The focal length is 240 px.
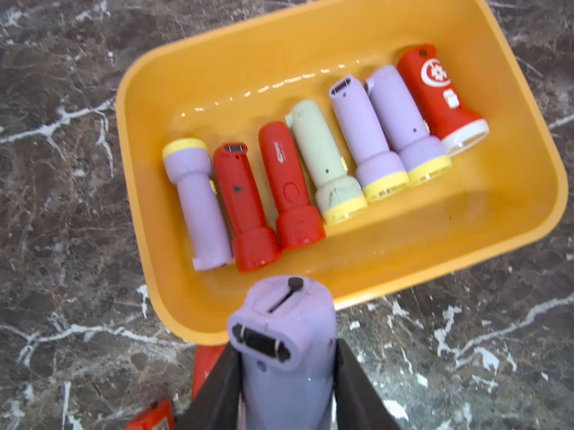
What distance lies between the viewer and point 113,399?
24.2 centimetres

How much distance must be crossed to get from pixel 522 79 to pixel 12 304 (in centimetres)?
53.6

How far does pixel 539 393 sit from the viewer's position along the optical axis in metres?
0.239

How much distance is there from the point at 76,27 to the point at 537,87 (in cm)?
57.4

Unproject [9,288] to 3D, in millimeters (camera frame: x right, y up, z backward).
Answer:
(-298, -74, -259)

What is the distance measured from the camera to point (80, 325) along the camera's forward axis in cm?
25.3

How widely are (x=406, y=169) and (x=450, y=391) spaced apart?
210 millimetres

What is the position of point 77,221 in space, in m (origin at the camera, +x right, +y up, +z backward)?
(-0.234, -0.007, -0.270)

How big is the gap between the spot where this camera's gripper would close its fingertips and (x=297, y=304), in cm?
2.9

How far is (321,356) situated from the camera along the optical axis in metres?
0.076

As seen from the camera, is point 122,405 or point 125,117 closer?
point 125,117

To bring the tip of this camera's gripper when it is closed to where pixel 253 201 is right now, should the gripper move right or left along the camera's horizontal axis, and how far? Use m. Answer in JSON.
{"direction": "left", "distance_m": 0.033}

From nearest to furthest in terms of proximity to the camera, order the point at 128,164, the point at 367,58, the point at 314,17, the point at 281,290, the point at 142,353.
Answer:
the point at 281,290
the point at 128,164
the point at 314,17
the point at 142,353
the point at 367,58

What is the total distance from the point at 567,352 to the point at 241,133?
401mm

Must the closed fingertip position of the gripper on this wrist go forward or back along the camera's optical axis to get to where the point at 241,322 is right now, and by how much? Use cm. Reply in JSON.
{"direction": "back", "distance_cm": 2.3}

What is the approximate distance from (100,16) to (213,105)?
0.198 metres

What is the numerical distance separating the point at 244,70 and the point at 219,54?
0.030 m

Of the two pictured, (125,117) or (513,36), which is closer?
(125,117)

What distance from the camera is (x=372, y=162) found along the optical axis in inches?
9.03

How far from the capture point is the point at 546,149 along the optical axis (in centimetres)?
19.9

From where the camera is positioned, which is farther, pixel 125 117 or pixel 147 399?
pixel 147 399

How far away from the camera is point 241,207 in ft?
0.766

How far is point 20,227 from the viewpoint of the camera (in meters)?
0.269

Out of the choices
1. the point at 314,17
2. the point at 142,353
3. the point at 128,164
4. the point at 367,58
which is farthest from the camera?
the point at 367,58

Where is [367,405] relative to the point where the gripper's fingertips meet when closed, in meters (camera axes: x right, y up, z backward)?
(0.021, 0.003, 0.033)

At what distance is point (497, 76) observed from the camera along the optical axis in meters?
0.220

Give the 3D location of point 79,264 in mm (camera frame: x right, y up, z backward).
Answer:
(-225, -50, -263)
